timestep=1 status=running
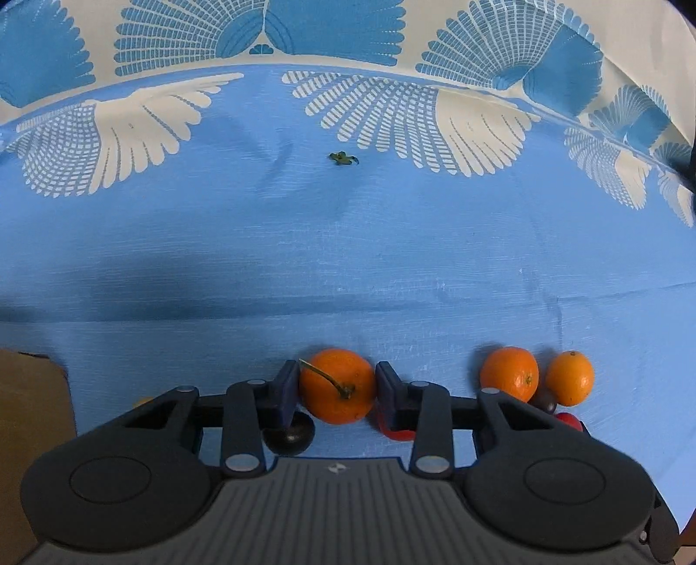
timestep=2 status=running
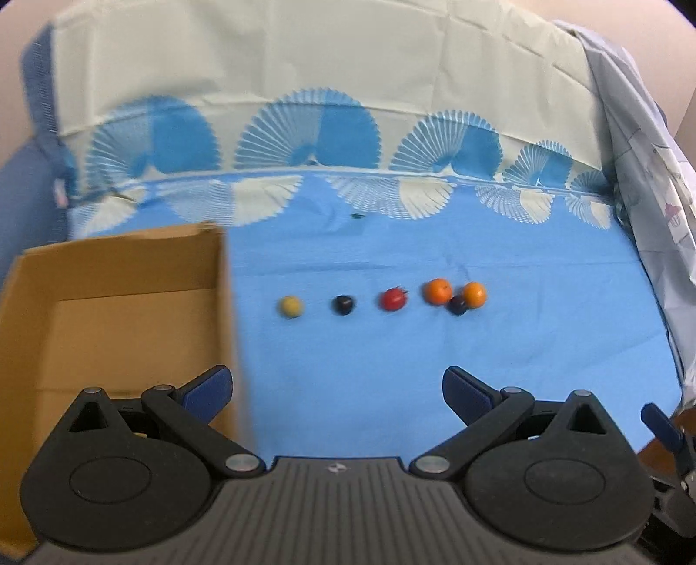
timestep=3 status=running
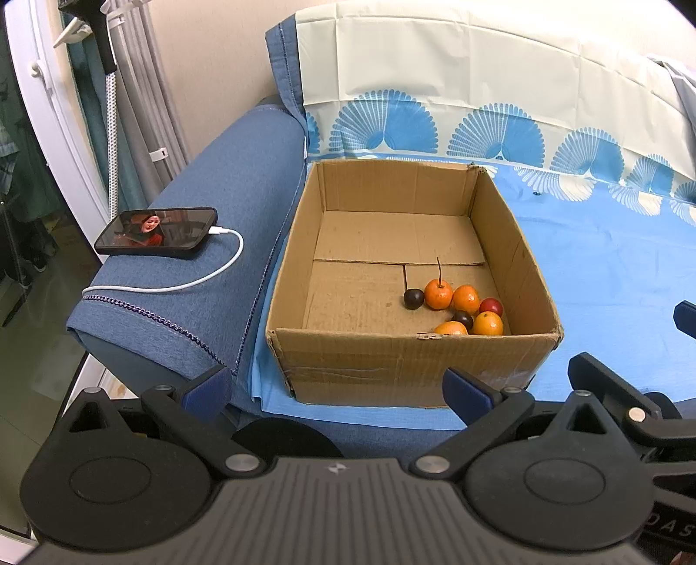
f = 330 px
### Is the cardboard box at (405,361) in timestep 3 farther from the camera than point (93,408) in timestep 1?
yes

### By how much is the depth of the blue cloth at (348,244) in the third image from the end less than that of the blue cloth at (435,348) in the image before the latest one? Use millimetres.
206

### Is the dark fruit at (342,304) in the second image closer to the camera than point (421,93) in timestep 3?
yes

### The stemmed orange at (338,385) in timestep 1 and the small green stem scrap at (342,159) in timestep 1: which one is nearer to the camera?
stemmed orange

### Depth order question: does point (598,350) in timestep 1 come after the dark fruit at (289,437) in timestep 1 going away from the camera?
yes

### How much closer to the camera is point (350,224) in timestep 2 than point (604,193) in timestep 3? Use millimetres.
104

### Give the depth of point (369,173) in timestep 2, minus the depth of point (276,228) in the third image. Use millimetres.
88

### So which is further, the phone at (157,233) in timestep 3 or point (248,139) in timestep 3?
point (248,139) in timestep 3

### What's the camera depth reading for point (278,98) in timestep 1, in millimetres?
217

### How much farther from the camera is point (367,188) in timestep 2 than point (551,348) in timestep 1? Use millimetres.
370

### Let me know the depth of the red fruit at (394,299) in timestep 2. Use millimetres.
417

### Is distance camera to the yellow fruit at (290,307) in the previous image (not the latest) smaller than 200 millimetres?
no

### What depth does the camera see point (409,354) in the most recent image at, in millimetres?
277

